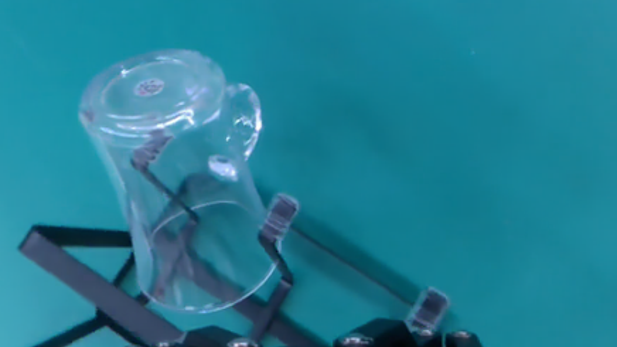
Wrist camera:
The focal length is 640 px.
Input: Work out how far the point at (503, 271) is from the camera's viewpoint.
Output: Roughly 42.3 centimeters.
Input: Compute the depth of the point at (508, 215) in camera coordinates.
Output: 42.6 centimeters, roughly.
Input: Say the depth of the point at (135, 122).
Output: I'd estimate 31.1 centimeters.
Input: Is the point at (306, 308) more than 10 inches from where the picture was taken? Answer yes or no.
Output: Yes.
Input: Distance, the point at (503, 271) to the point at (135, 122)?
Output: Somewhere around 25.6 centimeters.
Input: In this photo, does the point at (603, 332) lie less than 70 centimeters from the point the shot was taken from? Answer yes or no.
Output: Yes.
